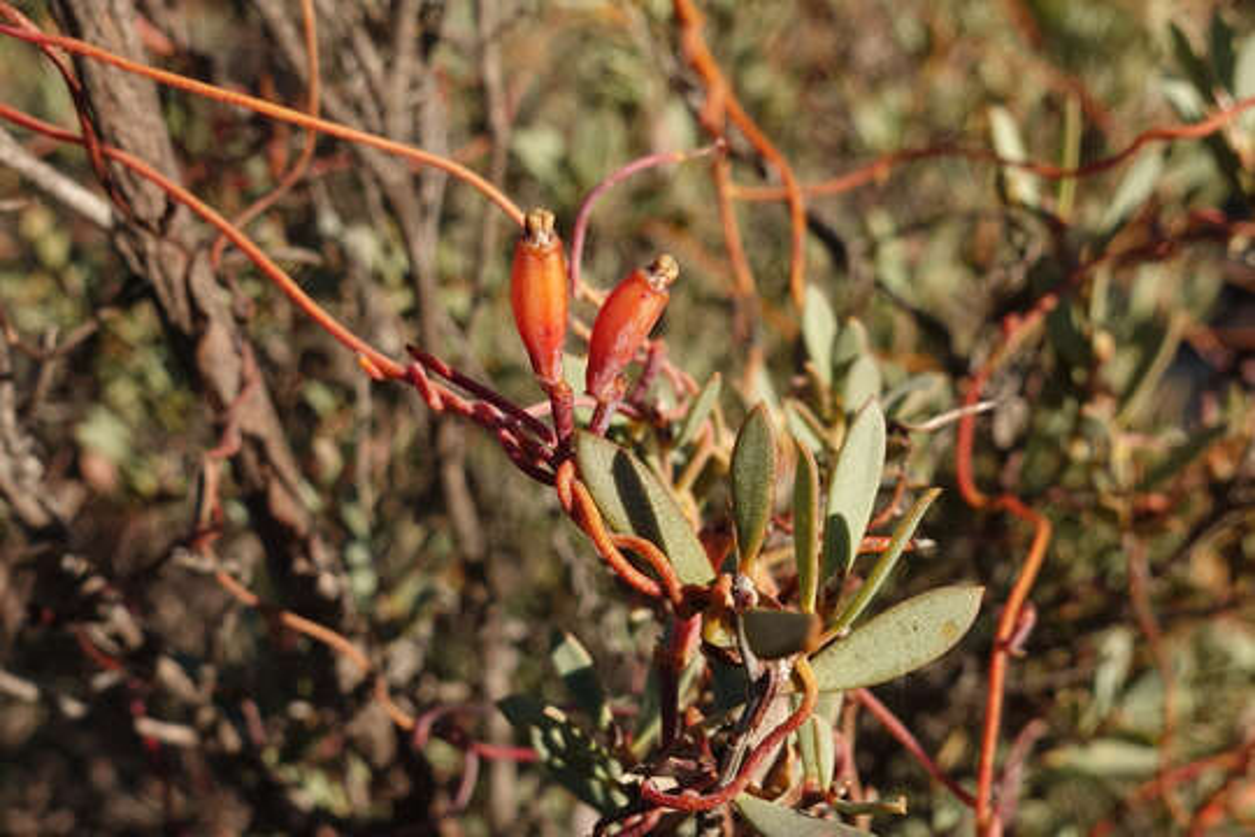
what's the real distance the pale green leaf underside at [898, 640] to the orange flower bud at [540, 294]
Measure in centimeters. -> 5 cm.
Determine the length of the green leaf at [854, 489]. Measure in centimeters. -> 2 cm.
What is the length of the orange flower bud at [540, 294] at its widest or tallest, whichever is longer (centimeters)? -> 2 cm.
what length is the pale green leaf underside at [898, 640]
Measure in centimeters. -> 2 cm.
Say the depth of the green leaf at [854, 489]. Measure in centimeters. -> 17 cm.
